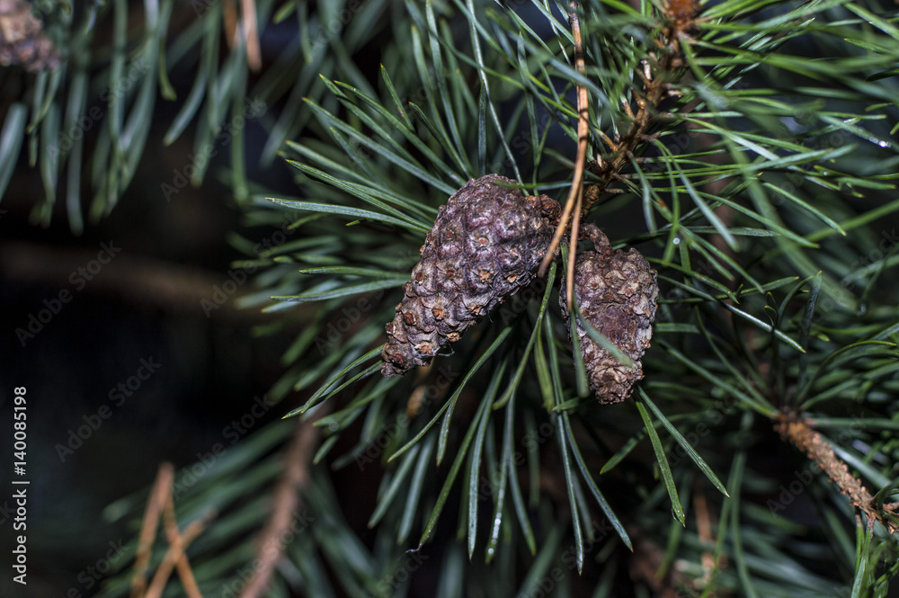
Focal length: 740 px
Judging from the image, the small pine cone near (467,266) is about 4.2 cm long.
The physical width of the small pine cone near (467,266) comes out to 1.8 cm.
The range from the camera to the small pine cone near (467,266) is 13.5 cm.
